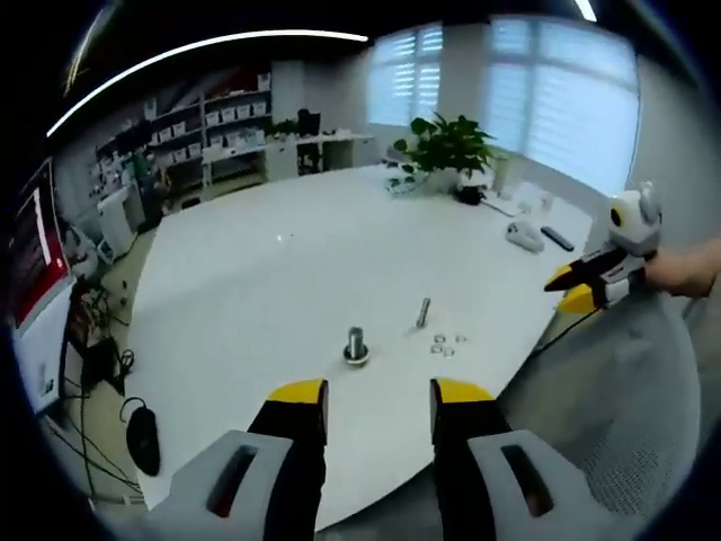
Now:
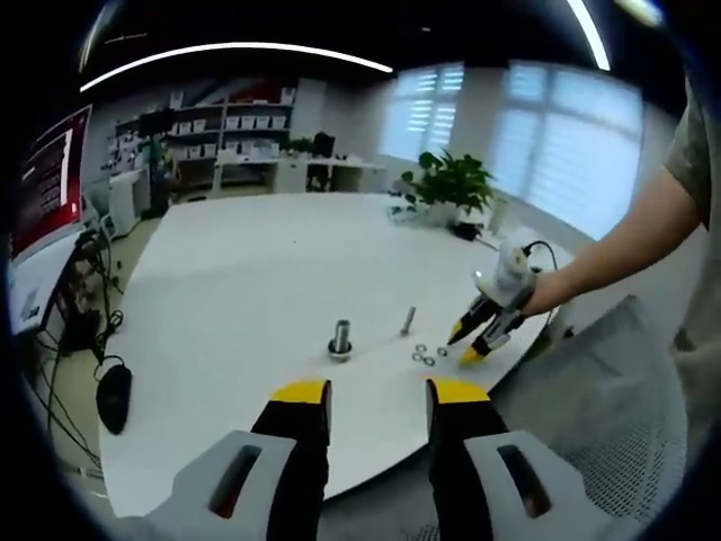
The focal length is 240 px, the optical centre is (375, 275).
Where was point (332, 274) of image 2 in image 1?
[337, 267]
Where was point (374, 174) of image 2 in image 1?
[365, 143]
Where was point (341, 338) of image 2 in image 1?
[356, 345]
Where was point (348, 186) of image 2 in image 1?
[340, 160]
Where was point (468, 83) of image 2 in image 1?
[448, 42]
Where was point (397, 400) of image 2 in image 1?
[419, 400]
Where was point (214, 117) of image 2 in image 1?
[193, 118]
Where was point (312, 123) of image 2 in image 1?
[294, 103]
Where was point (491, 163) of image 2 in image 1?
[484, 121]
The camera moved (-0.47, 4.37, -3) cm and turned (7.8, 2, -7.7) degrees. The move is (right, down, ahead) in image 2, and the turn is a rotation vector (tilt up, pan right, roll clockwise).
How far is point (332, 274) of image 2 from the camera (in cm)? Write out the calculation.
Same point in image 1: (337, 267)
Lens distortion: small
With the camera's turn undone = (337, 267) rotated by (-7.8, -2, 7.7) degrees = (327, 294)
Shift in y = 294 − 274 = 20 px
Pixels from centre = 294 − 275 = 19 px
Depth = (focal length × move down − pixels from centre × move ahead) / shift = (240 × 4.37 − 19 × (-3)) / 20 = (1048.8 − (-57)) / 20 = 1105.8 / 20 = 55.3 cm
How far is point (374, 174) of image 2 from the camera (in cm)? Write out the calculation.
Same point in image 1: (365, 143)
Lens distortion: too large to triangulate
Estimated depth ≈ 348.8 cm
